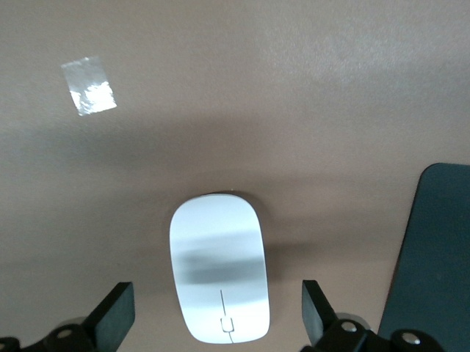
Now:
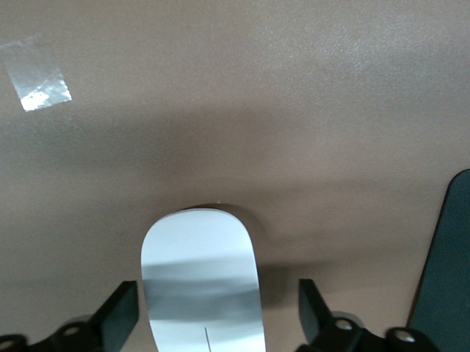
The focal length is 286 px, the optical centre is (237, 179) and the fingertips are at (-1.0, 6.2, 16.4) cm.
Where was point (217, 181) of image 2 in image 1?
[231, 172]
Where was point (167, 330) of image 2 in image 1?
[190, 292]
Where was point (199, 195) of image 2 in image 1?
[216, 183]
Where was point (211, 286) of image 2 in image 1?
[225, 257]
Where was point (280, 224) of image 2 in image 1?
[282, 208]
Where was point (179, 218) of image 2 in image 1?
[200, 201]
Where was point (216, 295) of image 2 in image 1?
[229, 265]
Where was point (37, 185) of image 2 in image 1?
[85, 174]
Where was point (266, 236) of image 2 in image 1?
[271, 217]
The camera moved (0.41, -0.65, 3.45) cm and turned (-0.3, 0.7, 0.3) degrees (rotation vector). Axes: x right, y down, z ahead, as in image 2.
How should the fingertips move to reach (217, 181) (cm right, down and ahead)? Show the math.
In image 1: (231, 172)
Lens distortion: small
Corrected for the turn = (231, 172) rotated by (0.3, -0.7, -0.3) degrees = (227, 171)
Shift in x = 227 - 217 = 10 px
Pixels from centre = 227 - 237 = -10 px
Depth = (focal length × move right - pixels from centre × move ahead) / shift = (286 × 0.41 - (-10) × 3.45) / 10 = (117.26 - (-34.5)) / 10 = 151.76 / 10 = 15.2 cm
Right of the camera = (x - centre x) × depth / focal length = (217 - 237) × 15.2 / 286 = -1.1 cm
Down from the camera = (y - centre y) × depth / focal length = (181 - 179) × 15.2 / 286 = 0.1 cm
Offset = (right, down, depth) - fingertips = (-1.1, 0.1, 15.2) - (-1.0, 6.2, 16.4) = (-0.1, -6.1, -1.2) cm
Between the fingers? no
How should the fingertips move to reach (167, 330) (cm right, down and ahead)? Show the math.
In image 1: (190, 292)
Lens distortion: small
Corrected for the turn = (190, 292) rotated by (0.3, -0.7, -0.3) degrees = (187, 291)
Shift in y = 291 - 330 = -39 px
Pixels from centre = 291 - 179 = 112 px
Depth = (focal length × move down - pixels from centre × move ahead) / shift = (286 × (-0.65) - 112 × 3.45) / (-39) = (-185.9 - 386.4) / (-39) = -572.3 / (-39) = 14.7 cm
Right of the camera = (x - centre x) × depth / focal length = (167 - 237) × 14.7 / 286 = -3.6 cm
Down from the camera = (y - centre y) × depth / focal length = (330 - 179) × 14.7 / 286 = 7.8 cm
Offset = (right, down, depth) - fingertips = (-3.6, 7.8, 14.7) - (-1.0, 6.2, 16.4) = (-2.6, 1.6, -1.7) cm
Between the fingers? maybe
